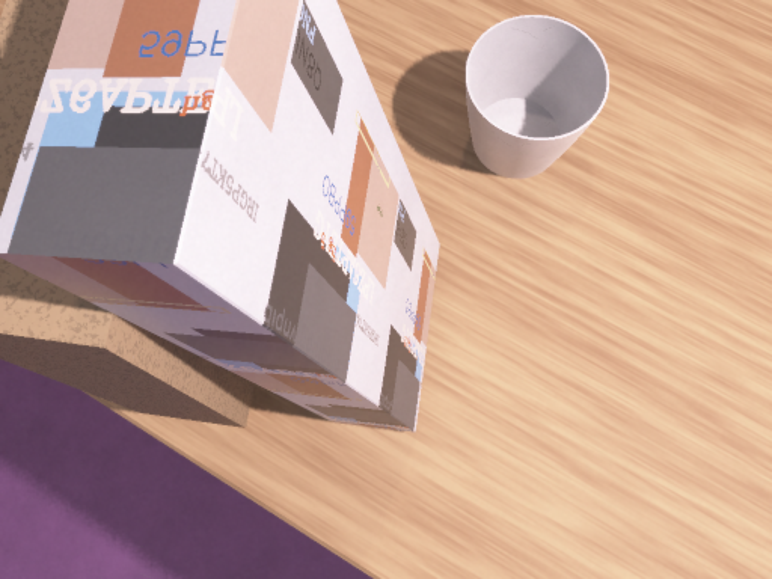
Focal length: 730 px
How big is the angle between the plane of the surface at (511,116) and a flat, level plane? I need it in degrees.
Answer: 0°
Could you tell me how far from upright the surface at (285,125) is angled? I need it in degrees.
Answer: 13°
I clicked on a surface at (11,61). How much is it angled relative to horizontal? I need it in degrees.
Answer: 0°
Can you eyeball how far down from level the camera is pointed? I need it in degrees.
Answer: 73°
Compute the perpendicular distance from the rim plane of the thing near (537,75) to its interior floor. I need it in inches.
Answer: 2 inches
